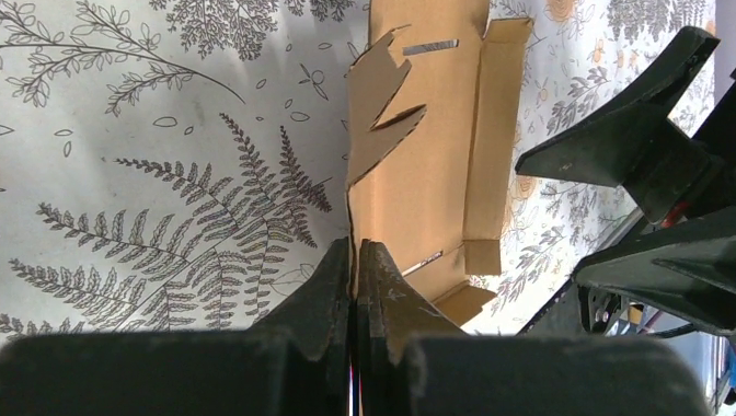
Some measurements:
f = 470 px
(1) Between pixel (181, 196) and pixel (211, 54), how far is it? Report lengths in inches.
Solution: roughly 2.3 inches
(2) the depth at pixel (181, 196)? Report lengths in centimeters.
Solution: roughly 18.6 centimeters
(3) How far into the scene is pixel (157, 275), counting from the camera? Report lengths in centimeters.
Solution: roughly 18.5 centimeters
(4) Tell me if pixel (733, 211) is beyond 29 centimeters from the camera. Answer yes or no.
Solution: no
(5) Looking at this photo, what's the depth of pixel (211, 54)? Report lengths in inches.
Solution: roughly 7.3 inches
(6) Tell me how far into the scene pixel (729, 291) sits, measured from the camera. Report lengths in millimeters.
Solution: roughly 219 millimeters
